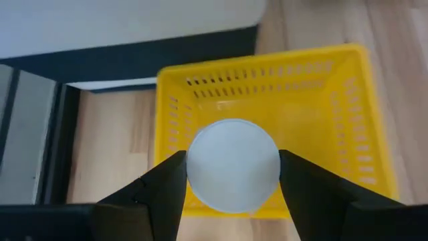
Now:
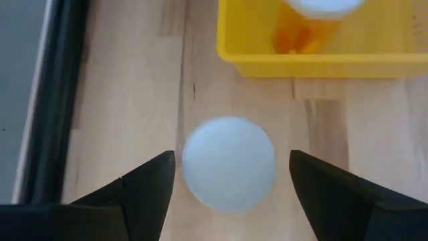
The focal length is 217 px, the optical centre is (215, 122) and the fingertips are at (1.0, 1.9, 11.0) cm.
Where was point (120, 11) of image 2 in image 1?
[99, 130]
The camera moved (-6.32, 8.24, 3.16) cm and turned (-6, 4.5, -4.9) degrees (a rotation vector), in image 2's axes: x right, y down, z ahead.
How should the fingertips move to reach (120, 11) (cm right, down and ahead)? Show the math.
Same point in image 1: (99, 130)
Lens distortion: small
With the camera's turn undone = (99, 130) rotated by (6, -4.5, 4.9) degrees = (76, 96)
Disparity in y = 96 - 11 = 85 px
Pixels from centre = 96 - 122 = -26 px
Depth = (focal length * move down - pixels from centre * move ahead) / disparity = (217 * 8.24 - (-26) * 3.16) / 85 = (1788.08 - (-82.16)) / 85 = 1870.24 / 85 = 22.0 cm
Right of the camera: about -9.8 cm
Down from the camera: about -11.4 cm
From the fingertips = (right, down, depth) - fingertips = (-9.8, -11.4, 22.0) - (1.0, 1.9, 11.0) = (-10.8, -13.3, 11.0) cm
Between the fingers? no
